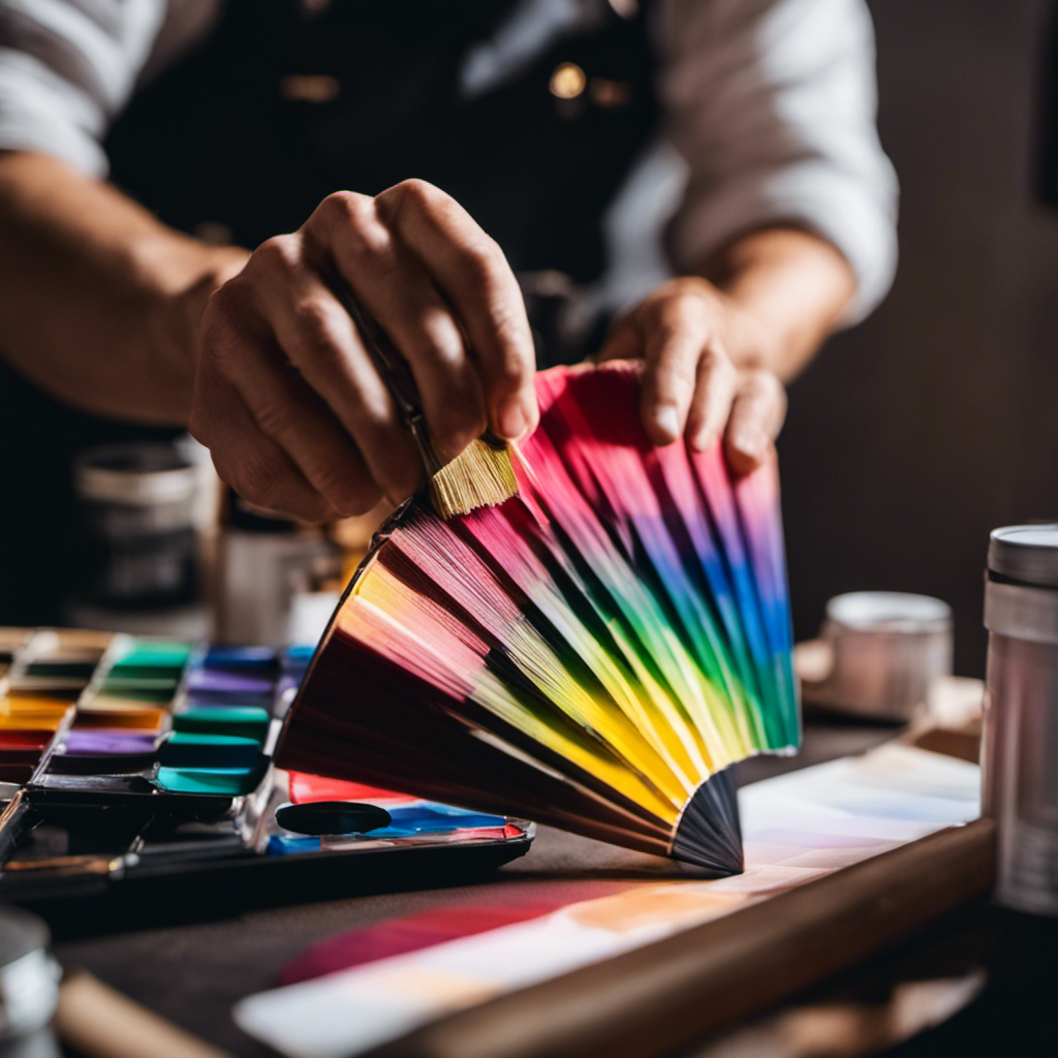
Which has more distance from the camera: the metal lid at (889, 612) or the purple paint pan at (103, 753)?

The metal lid

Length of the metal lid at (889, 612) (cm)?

Roughly 6.5 cm

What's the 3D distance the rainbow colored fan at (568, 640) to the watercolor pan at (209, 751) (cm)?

Roughly 14.5 cm

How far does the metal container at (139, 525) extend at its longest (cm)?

Roughly 9.3 cm

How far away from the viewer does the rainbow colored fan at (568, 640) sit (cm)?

Roughly 55.7 cm

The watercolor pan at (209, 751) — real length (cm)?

Roughly 3.8 cm

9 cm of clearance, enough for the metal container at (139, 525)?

Yep

